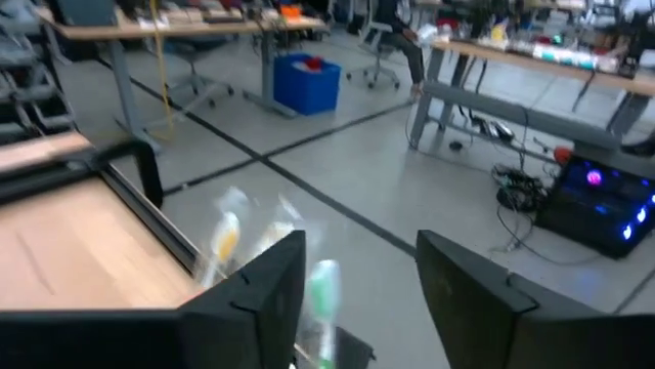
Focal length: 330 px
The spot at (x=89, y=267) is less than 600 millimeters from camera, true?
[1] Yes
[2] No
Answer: 1
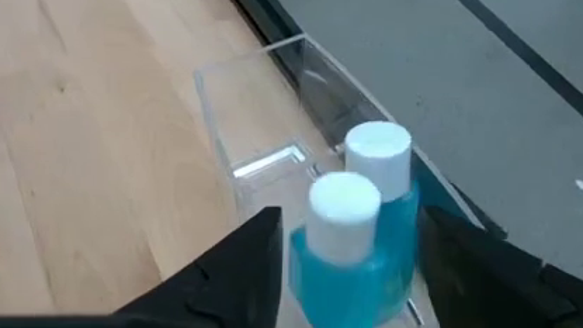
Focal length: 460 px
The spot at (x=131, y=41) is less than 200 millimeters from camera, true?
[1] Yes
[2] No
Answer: 2
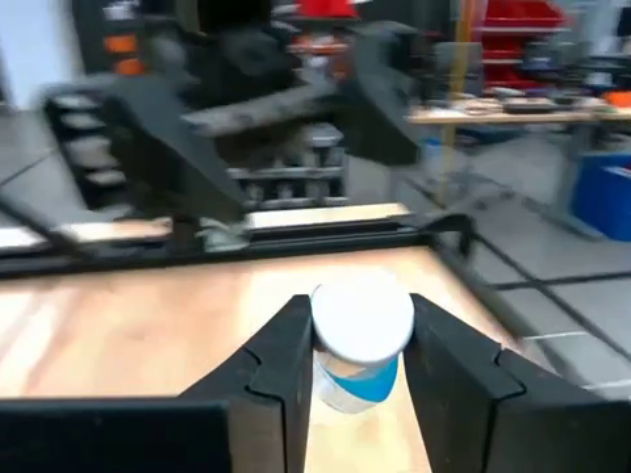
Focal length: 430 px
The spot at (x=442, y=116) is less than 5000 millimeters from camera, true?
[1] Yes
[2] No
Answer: 1
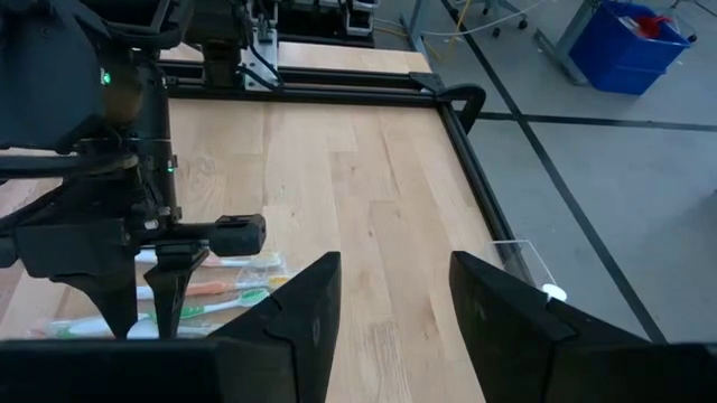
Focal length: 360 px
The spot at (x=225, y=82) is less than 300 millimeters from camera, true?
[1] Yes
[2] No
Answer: 2
